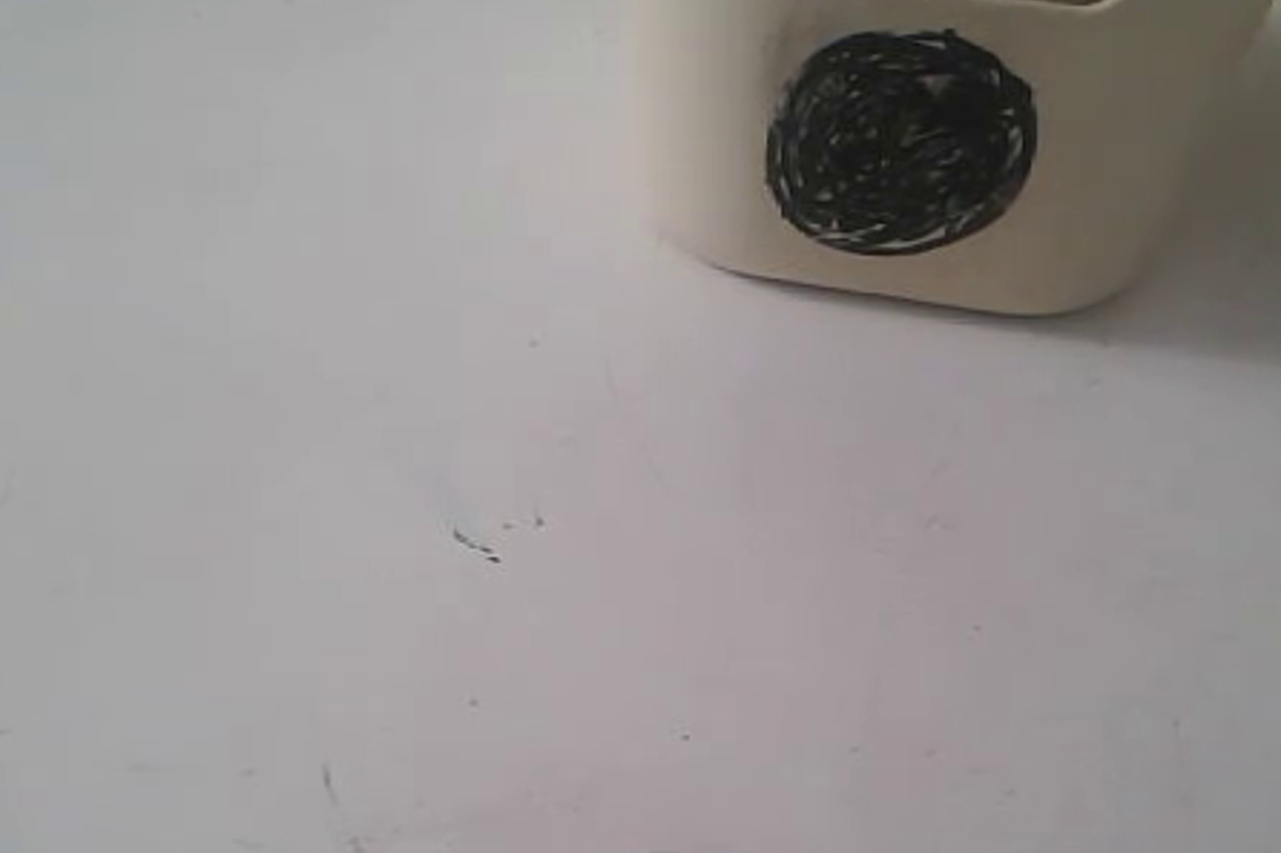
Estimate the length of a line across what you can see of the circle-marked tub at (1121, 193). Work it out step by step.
Physical span ≈ 11.0 cm
Opposite edges: (641, 139), (1193, 139)
Apparent span = 1193 − 641 = 552 px
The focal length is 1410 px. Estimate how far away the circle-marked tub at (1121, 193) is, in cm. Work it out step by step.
Distance from the camera = focal length × physical span / apparent span = 1410 × 11.0 / 552 = 28.1 cm
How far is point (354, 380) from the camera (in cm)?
29.4
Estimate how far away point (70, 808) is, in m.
0.23
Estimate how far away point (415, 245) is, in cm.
32.5
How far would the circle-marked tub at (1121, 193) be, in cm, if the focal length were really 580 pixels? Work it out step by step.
Distance from the camera = focal length × physical span / apparent span = 580 × 11.0 / 552 = 11.6 cm
